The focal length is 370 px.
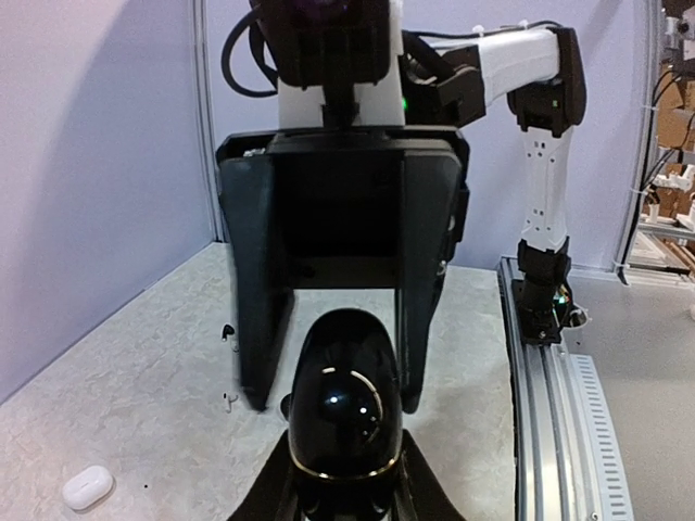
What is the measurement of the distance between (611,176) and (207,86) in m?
0.971

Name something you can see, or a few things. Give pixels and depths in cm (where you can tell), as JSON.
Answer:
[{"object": "glossy black charging case", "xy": [345, 407], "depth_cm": 7.2}, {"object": "white case", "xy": [87, 487], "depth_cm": 27.3}, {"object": "small black earbud", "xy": [228, 331]}]

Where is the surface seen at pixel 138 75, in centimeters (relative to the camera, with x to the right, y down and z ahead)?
(-43.1, -37.6, 62.7)

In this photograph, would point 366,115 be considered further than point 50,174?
No

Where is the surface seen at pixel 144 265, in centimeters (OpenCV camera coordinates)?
(-43.7, 2.1, 73.0)

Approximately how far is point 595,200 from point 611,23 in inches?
15.08

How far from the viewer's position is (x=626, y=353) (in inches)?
18.43

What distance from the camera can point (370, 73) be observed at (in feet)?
0.336

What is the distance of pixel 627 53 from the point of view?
1.703 feet

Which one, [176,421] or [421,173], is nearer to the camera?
[421,173]

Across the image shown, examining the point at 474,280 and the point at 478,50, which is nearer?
the point at 478,50

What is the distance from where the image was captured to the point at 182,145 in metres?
0.809

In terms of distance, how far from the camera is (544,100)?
37.2 centimetres

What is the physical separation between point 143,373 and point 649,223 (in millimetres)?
1423

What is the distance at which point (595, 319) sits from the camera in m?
0.558

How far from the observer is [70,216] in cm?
52.9

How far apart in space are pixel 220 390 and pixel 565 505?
0.441 m

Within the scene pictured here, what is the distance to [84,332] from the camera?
1.890 feet
